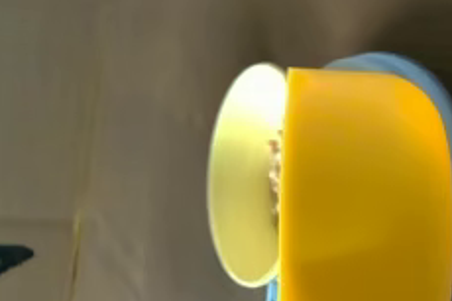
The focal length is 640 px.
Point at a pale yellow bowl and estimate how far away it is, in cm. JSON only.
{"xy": [254, 107], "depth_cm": 37.7}
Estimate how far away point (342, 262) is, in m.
0.113
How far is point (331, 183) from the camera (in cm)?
11.6
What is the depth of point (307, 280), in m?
0.111
